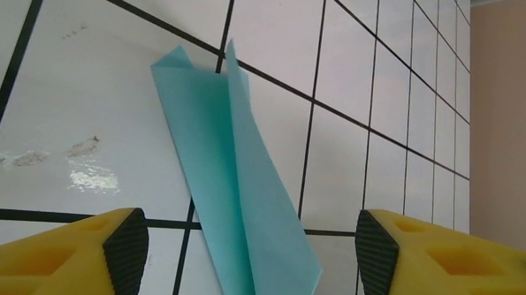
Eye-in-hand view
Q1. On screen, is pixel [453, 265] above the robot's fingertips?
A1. No

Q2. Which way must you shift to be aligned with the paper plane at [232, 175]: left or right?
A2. Left

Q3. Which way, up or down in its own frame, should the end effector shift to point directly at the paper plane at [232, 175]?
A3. Down

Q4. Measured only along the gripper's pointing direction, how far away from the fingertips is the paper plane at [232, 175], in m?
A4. 0.100 metres

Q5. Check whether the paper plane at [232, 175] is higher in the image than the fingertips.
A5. Yes

